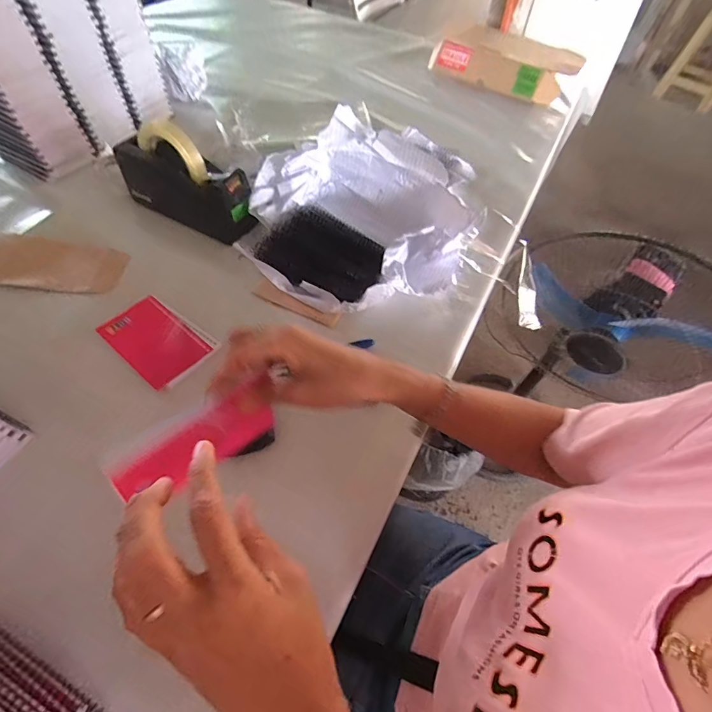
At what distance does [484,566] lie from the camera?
0.406m

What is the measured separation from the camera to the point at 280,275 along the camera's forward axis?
0.537 metres

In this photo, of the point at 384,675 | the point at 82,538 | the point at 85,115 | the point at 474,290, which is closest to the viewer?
the point at 82,538

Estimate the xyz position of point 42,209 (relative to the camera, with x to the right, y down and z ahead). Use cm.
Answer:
(-48.5, -22.6, 61.6)

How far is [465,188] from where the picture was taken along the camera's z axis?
0.704 metres

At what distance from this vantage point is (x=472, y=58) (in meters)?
0.885

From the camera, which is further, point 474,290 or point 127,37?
point 127,37

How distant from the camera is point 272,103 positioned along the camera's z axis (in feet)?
2.769

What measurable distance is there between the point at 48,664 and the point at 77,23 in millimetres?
782

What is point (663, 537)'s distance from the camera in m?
0.213

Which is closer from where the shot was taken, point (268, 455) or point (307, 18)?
point (268, 455)

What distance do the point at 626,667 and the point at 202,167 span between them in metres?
0.644

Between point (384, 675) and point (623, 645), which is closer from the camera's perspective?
point (623, 645)

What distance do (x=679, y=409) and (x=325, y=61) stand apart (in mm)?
1032

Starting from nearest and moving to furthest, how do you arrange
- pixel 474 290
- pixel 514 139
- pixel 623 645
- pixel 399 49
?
pixel 623 645, pixel 474 290, pixel 514 139, pixel 399 49

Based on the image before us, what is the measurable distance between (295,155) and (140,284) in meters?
0.281

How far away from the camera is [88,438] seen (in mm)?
416

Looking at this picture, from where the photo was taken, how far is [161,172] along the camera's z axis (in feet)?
1.844

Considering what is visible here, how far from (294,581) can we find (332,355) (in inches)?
6.06

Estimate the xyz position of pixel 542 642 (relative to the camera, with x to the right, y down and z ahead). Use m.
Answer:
(0.111, 0.171, 0.238)

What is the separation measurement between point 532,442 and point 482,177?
547 mm

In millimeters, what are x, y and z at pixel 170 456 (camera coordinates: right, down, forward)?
(-125, 68, 269)

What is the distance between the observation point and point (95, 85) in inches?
24.85
